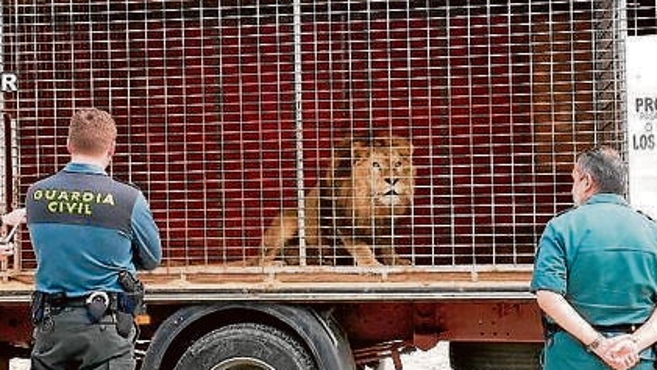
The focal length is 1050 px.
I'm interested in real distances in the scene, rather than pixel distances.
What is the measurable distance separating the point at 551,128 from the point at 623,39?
1162 mm

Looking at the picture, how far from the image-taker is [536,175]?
284 inches

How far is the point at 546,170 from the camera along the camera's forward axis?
7297 millimetres

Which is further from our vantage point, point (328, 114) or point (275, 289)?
point (328, 114)

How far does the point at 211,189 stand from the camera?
7.84 m

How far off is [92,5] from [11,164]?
4.83 ft

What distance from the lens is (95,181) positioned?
4.46m

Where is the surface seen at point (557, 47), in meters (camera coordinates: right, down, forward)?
(1.63, -0.98, 7.49)

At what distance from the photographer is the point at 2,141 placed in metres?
6.71

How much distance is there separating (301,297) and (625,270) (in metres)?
2.53

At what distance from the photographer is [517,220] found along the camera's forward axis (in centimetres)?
778

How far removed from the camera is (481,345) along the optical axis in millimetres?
6944

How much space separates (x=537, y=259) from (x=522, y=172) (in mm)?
3072

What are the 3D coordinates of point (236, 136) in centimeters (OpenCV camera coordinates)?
(-69, -36, 785)

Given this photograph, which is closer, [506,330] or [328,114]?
[506,330]

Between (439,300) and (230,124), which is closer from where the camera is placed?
(439,300)

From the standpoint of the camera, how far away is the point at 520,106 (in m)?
7.75

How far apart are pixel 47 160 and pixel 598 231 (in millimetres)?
4648

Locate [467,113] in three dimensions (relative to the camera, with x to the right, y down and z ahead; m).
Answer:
(1.05, -0.54, 7.93)

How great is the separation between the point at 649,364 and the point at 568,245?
22.8 inches

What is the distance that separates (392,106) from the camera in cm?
781
